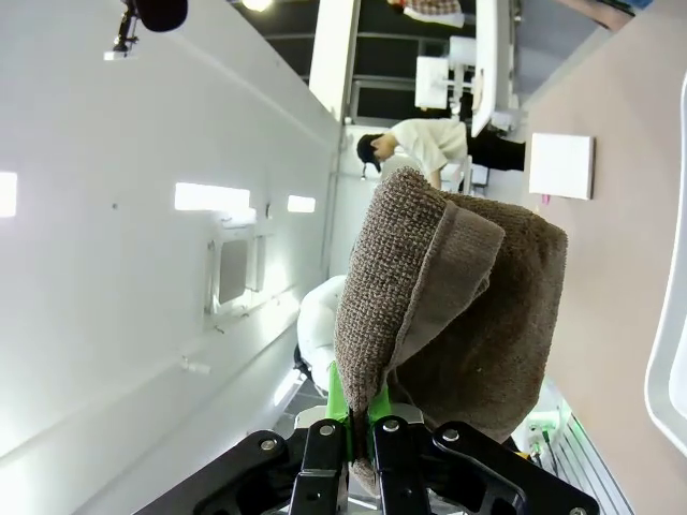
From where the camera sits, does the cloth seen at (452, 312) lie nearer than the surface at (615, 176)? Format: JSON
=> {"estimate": true}
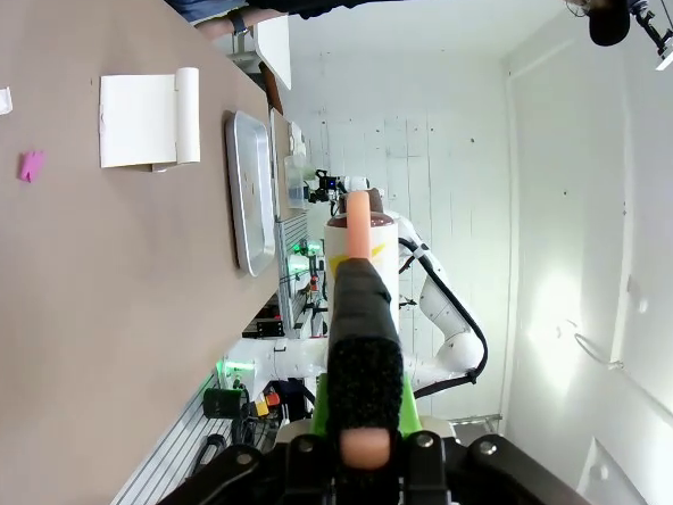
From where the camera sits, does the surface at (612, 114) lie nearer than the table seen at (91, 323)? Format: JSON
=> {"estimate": false}
